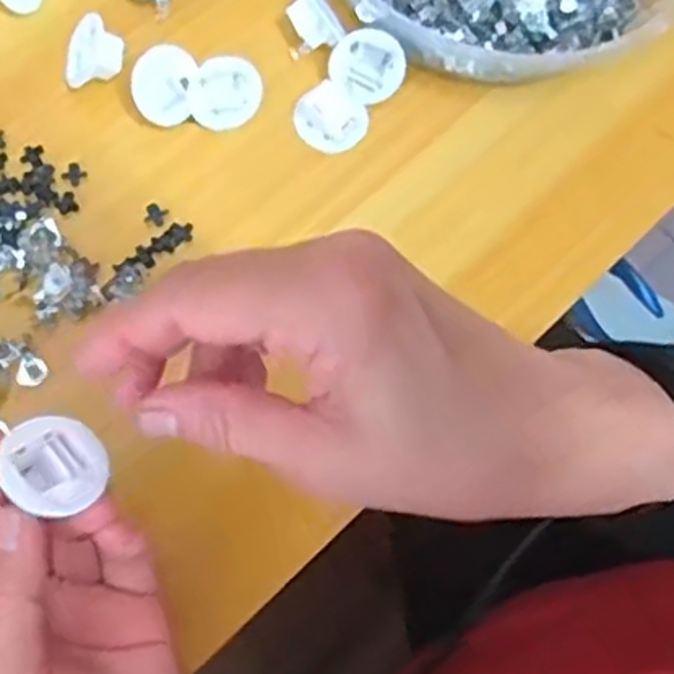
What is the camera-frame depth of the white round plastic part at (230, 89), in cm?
40.3
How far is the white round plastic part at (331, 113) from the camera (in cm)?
40.9
